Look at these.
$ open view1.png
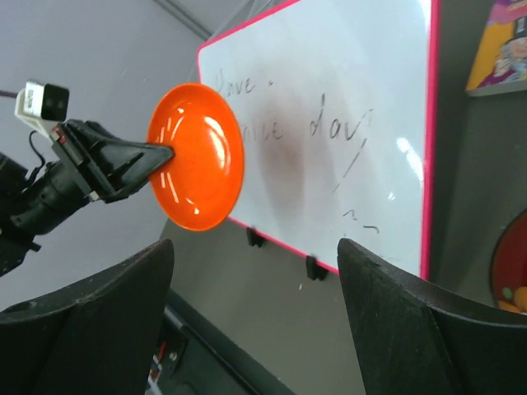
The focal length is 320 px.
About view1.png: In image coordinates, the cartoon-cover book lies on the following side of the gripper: right.
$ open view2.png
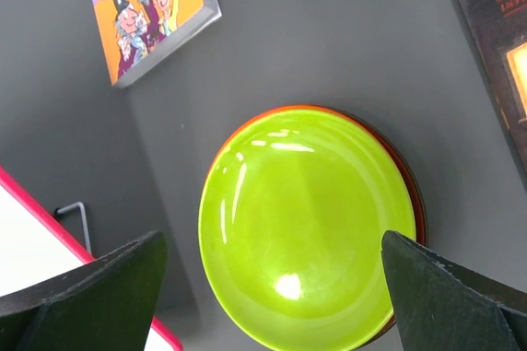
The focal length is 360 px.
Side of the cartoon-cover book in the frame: left.
